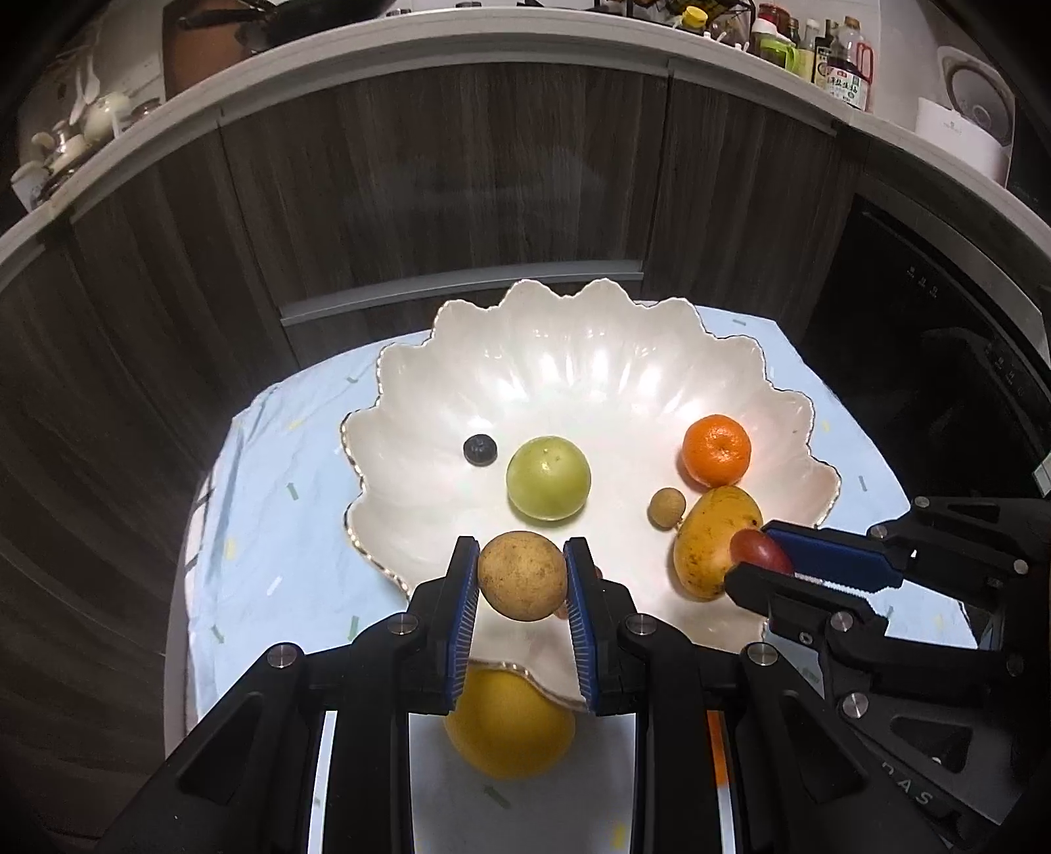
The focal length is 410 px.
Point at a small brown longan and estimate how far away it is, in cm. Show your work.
Pixel: (667, 508)
Opposite edges: (656, 528), (676, 489)
Size in the image = sqrt((676 - 656)**2 + (528 - 489)**2) = 44 px
Actual size ~ 2.6 cm
Distance = focal length * actual size / size in the image = 410 * 2.6 / 44 = 24.2 cm
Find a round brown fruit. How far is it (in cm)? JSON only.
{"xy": [523, 575], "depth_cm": 10.3}
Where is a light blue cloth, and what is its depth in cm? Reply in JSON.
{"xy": [276, 526], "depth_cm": 23.4}
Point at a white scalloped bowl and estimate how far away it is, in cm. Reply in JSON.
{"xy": [592, 368], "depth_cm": 30.3}
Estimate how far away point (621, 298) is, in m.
0.29
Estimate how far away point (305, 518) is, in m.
0.24
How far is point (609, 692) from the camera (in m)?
0.07
